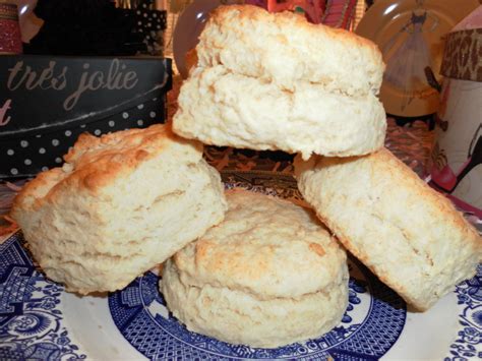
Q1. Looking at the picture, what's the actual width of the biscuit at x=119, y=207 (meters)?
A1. 0.062 metres

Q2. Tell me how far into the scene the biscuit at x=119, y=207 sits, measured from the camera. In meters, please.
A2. 0.183 metres

